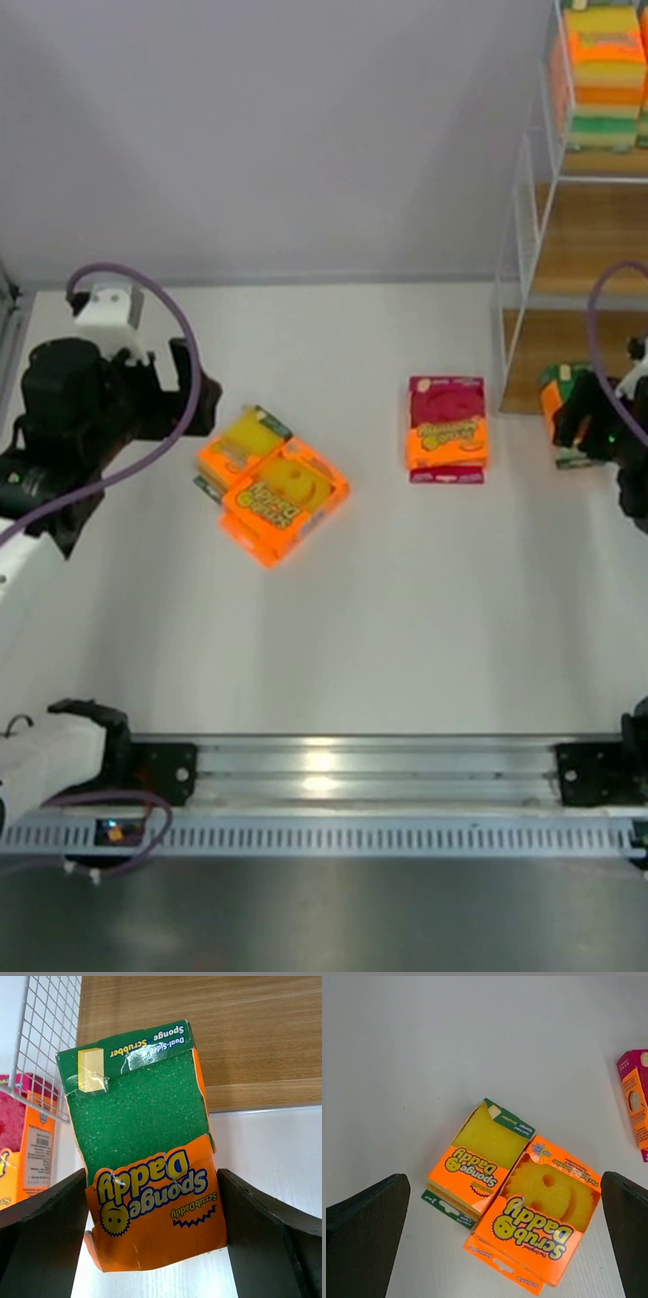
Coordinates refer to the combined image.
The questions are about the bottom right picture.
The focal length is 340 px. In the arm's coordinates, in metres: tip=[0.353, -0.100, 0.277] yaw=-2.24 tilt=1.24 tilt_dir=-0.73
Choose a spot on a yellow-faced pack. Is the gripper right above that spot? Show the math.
Yellow-faced pack: at (476, 1159)
Going straight down, the gripper lands at: (462, 1234)
Offset right in the picture ≈ 0.008 m
Offset up in the picture ≈ 0.074 m
Picture right, in the arm's axes = (cos(yaw), sin(yaw)) = (cos(-2.24), sin(-2.24)) = (-0.620, -0.784)
Picture up, in the arm's axes = (-sin(yaw), cos(yaw)) = (0.784, -0.620)
Move = offset right × picture right + offset up × picture up = 0.008 × (-0.620, -0.784) + 0.074 × (0.784, -0.620) = (0.053, -0.052) m
Goal = tip + move = (0.353, -0.100) + (0.053, -0.052) = (0.406, -0.152) m
Distance to move = √(0.053² + (-0.052)²) = 0.074 m
Lined up (within 0.02 m)? 0.074 ≥ 0.02, so no
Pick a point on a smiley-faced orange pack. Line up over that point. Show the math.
Smiley-faced orange pack: at (540, 1212)
Going straight down, the gripper lands at: (462, 1234)
Offset right in the picture ≈ 0.082 m
Offset up in the picture ≈ 0.022 m
Picture right, in the arm's axes = (cos(yaw), sin(yaw)) = (cos(-2.24), sin(-2.24)) = (-0.620, -0.784)
Picture up, in the arm's axes = (-sin(yaw), cos(yaw)) = (0.784, -0.620)
Move = offset right × picture right + offset up × picture up = 0.082 × (-0.620, -0.784) + 0.022 × (0.784, -0.620) = (-0.034, -0.078) m
Goal = tip + move = (0.353, -0.100) + (-0.034, -0.078) = (0.319, -0.178) m
Distance to move = √((-0.034)² + (-0.078)²) = 0.085 m
Lined up already (within 0.02 m)? 0.085 ≥ 0.02, so no
